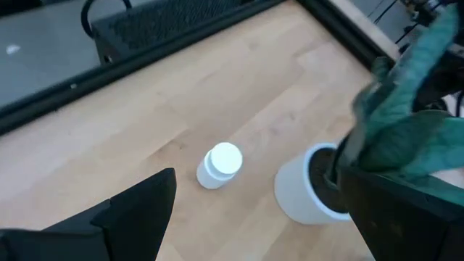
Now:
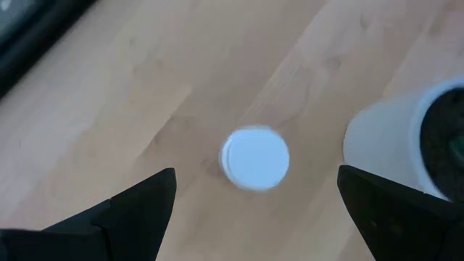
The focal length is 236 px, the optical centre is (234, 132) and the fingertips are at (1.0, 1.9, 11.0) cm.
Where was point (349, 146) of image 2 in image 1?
[277, 182]
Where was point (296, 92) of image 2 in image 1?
[250, 143]
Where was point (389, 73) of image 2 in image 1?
[304, 147]
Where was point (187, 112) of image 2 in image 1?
[182, 140]
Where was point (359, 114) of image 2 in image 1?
[284, 164]
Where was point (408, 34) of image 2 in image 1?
[315, 128]
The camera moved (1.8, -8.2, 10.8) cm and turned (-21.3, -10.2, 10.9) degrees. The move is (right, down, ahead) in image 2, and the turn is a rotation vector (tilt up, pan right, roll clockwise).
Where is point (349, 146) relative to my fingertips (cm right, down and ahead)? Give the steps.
In image 1: (277, 182)
Lens distortion: small
Corrected for the turn = (277, 182) rotated by (21.3, 10.2, -10.9) degrees = (323, 80)
Shift in y = 80 - 146 = -66 px
Pixels from centre = 80 - 132 = -52 px
Depth = (focal length * move down - pixels from centre * move ahead) / shift = (236 * (-8.2) - (-52) * 10.8) / (-66) = (-1935.2 - (-561.6)) / (-66) = -1373.6 / (-66) = 20.8 cm
Right of the camera = (x - centre x) * depth / focal length = (349 - 234) * 20.8 / 236 = 10.1 cm
Down from the camera = (y - centre y) * depth / focal length = (146 - 132) * 20.8 / 236 = 1.2 cm
From the fingertips = (right, down, depth) - fingertips = (10.1, 1.2, 20.8) - (1.0, 1.9, 11.0) = (9.1, -0.7, 9.8) cm
Between the fingers? no
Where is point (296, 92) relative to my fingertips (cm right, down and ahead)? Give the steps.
In image 1: (250, 143)
Lens distortion: small
Corrected for the turn = (250, 143) rotated by (21.3, 10.2, -10.9) degrees = (289, 44)
Shift in y = 44 - 92 = -48 px
Pixels from centre = 44 - 132 = -88 px
Depth = (focal length * move down - pixels from centre * move ahead) / shift = (236 * (-8.2) - (-88) * 10.8) / (-48) = (-1935.2 - (-950.4)) / (-48) = -984.8 / (-48) = 20.5 cm
Right of the camera = (x - centre x) * depth / focal length = (296 - 234) * 20.5 / 236 = 5.4 cm
Down from the camera = (y - centre y) * depth / focal length = (92 - 132) * 20.5 / 236 = -3.5 cm
From the fingertips = (right, down, depth) - fingertips = (5.4, -3.5, 20.5) - (1.0, 1.9, 11.0) = (4.4, -5.4, 9.5) cm
Between the fingers? no
